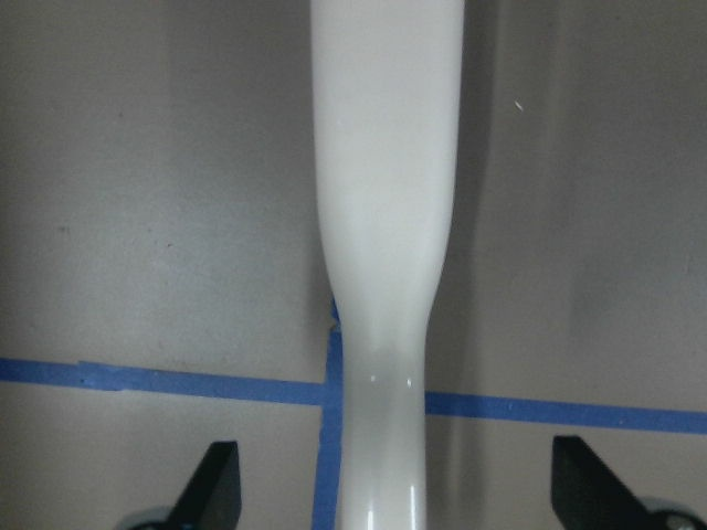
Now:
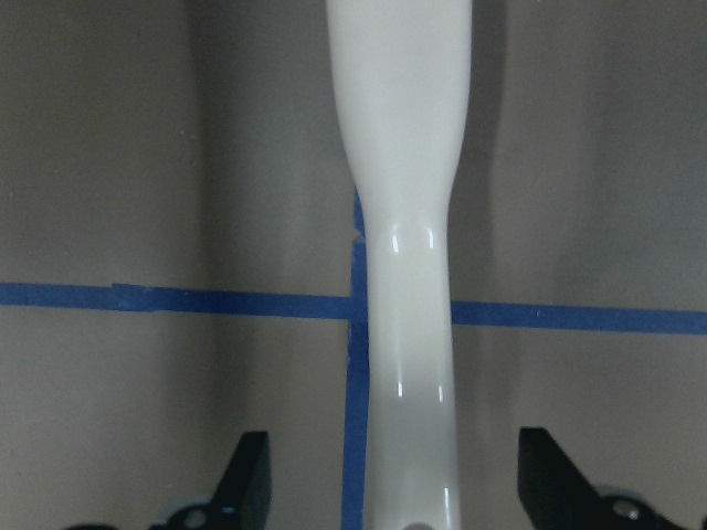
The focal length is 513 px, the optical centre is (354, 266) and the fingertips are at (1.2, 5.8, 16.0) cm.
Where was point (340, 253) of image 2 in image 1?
[316, 341]
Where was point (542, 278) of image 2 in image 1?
[519, 373]
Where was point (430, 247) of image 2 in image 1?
[408, 356]
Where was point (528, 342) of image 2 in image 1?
[499, 434]
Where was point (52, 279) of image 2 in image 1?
[15, 354]
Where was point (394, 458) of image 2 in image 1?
out of view
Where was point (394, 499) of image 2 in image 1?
out of view
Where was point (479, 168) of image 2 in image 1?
[459, 265]
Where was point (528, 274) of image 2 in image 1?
[505, 369]
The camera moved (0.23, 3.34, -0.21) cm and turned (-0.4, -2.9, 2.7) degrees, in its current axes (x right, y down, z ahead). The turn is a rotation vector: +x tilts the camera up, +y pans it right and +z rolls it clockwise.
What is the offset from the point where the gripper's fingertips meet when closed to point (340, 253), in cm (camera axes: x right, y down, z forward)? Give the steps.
In image 1: (316, 341)
Lens distortion: small
Corrected for the turn = (316, 341) rotated by (0.4, 2.9, -2.7) degrees = (346, 338)
Parallax in y = 338 - 253 = 85 px
Pixels from centre = 338 - 266 = 72 px
Depth = (focal length × move down - pixels from centre × move ahead) / parallax = (513 × 3.34 - 72 × (-0.21)) / 85 = (1713.42 - (-15.12)) / 85 = 1728.54 / 85 = 20.3 cm
Right of the camera = (x - centre x) × depth / focal length = (340 - 354) × 20.3 / 513 = -0.6 cm
Down from the camera = (y - centre y) × depth / focal length = (253 - 266) × 20.3 / 513 = -0.5 cm
Offset = (right, down, depth) - fingertips = (-0.6, -0.5, 20.3) - (1.2, 5.8, 16.0) = (-1.8, -6.3, 4.3) cm
Between the fingers? no
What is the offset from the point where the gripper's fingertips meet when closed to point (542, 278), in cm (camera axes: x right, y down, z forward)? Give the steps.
In image 1: (519, 373)
Lens distortion: small
Corrected for the turn = (519, 373) rotated by (0.4, 2.9, -2.7) degrees = (553, 363)
Parallax in y = 363 - 278 = 85 px
Pixels from centre = 363 - 266 = 97 px
Depth = (focal length × move down - pixels from centre × move ahead) / parallax = (513 × 3.34 - 97 × (-0.21)) / 85 = (1713.42 - (-20.37)) / 85 = 1733.79 / 85 = 20.4 cm
Right of the camera = (x - centre x) × depth / focal length = (542 - 354) × 20.4 / 513 = 7.5 cm
Down from the camera = (y - centre y) × depth / focal length = (278 - 266) × 20.4 / 513 = 0.5 cm
Offset = (right, down, depth) - fingertips = (7.5, 0.5, 20.4) - (1.2, 5.8, 16.0) = (6.3, -5.3, 4.4) cm
Between the fingers? no
